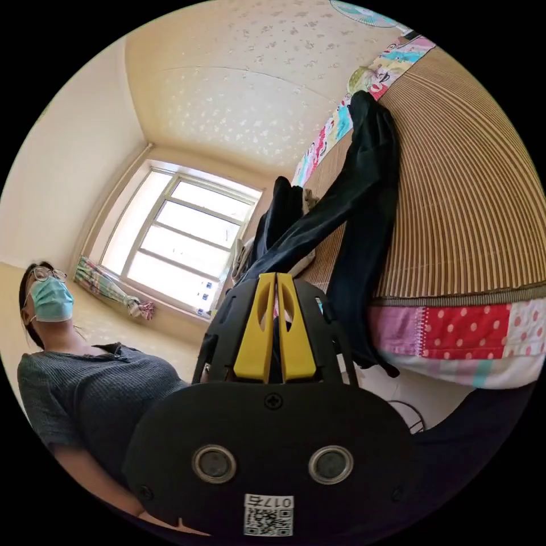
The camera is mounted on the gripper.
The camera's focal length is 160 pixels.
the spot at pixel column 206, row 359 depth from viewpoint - 63 mm
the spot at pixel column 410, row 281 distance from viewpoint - 160 mm
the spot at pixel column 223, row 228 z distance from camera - 1849 mm
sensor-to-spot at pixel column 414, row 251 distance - 167 mm
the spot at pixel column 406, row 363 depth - 157 mm
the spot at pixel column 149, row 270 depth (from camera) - 1599 mm
